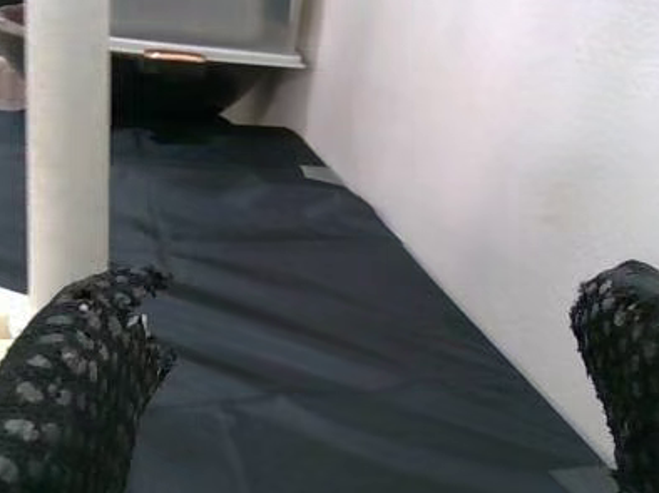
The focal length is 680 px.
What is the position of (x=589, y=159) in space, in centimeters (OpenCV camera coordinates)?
(15.5, -5.2, 41.1)

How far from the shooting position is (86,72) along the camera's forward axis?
272 mm

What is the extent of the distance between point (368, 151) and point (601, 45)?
0.317m

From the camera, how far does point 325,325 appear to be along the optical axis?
453mm

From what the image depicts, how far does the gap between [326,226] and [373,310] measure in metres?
0.150

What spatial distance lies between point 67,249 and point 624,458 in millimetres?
267

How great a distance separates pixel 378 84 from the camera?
67.8 centimetres

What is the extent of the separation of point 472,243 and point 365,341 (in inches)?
5.08

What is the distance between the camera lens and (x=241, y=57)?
80.8cm

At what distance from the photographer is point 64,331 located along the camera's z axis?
0.072m

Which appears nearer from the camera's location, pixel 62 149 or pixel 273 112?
pixel 62 149

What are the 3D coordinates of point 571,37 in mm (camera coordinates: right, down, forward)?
(150, -130, 428)

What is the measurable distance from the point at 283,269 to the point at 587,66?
0.829 ft

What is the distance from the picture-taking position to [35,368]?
66 millimetres

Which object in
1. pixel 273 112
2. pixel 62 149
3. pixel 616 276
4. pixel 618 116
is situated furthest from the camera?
pixel 273 112

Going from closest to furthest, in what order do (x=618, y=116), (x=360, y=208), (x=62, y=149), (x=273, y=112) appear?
(x=62, y=149)
(x=618, y=116)
(x=360, y=208)
(x=273, y=112)

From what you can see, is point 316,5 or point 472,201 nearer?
point 472,201

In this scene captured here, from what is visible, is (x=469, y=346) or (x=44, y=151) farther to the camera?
(x=469, y=346)

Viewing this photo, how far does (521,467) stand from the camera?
352mm

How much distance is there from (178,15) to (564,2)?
1.638ft

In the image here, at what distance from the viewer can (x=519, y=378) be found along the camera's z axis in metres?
0.433

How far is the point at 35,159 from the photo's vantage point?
0.935ft

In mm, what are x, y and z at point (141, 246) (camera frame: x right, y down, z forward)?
(-145, 0, 514)
